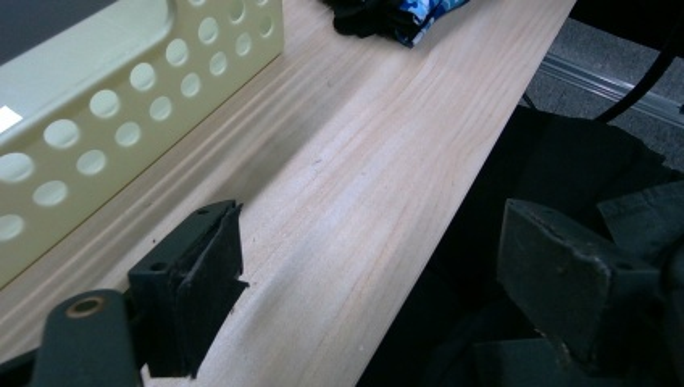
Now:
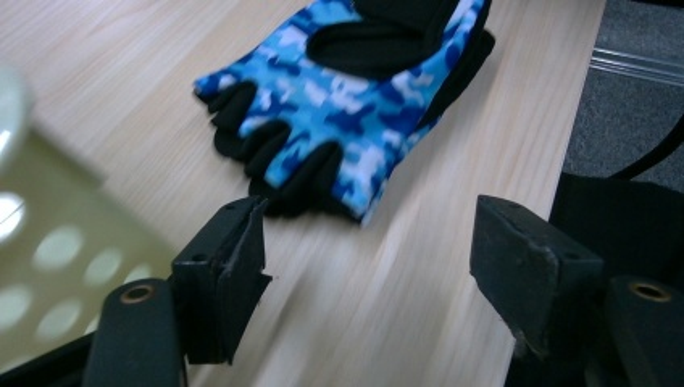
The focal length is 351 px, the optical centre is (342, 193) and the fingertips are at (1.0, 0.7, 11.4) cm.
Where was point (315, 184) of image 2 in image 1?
[388, 2]
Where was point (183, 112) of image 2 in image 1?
out of view
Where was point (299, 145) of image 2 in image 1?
out of view
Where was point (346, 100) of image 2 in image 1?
out of view
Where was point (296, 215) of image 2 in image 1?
[365, 36]
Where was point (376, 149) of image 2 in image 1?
out of view
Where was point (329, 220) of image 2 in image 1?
[387, 43]
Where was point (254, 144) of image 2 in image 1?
out of view
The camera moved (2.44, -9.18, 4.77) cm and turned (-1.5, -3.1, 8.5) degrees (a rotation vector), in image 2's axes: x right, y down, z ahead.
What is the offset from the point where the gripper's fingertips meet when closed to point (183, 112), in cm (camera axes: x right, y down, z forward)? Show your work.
Same point in image 1: out of view, so can't triangulate
Depth by eye ≈ 16.9 cm
Right of the camera = (x − centre x) × depth ÷ focal length = (183 − 342) × 16.9 ÷ 351 = -7.7 cm
Down from the camera = (y − centre y) × depth ÷ focal length = (112 − 193) × 16.9 ÷ 351 = -3.9 cm
From the fingertips = (right, down, depth) − fingertips = (-7.7, -3.9, 16.9) − (1.0, 0.7, 11.4) = (-8.7, -4.6, 5.5) cm
Between the fingers? no
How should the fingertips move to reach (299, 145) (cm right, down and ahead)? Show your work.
Same point in image 1: out of view, so can't triangulate
Depth by eye ≈ 13.2 cm
Right of the camera = (x − centre x) × depth ÷ focal length = (299 − 342) × 13.2 ÷ 351 = -1.6 cm
Down from the camera = (y − centre y) × depth ÷ focal length = (145 − 193) × 13.2 ÷ 351 = -1.8 cm
From the fingertips = (right, down, depth) − fingertips = (-1.6, -1.8, 13.2) − (1.0, 0.7, 11.4) = (-2.6, -2.5, 1.8) cm
Between the fingers? no
